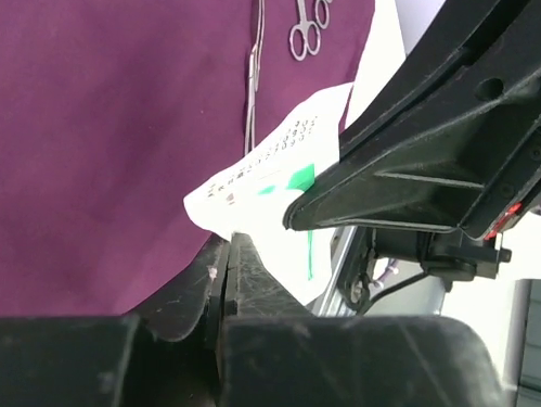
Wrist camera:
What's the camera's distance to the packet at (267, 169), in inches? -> Roughly 5.1 in.
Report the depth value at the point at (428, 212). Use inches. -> It's roughly 7.3 in from the lens.
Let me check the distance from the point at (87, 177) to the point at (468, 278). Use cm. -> They're about 41.4 cm apart.
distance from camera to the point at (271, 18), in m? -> About 0.316 m.
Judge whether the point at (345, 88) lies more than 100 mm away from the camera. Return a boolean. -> True
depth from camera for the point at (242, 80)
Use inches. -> It's about 11.6 in away.
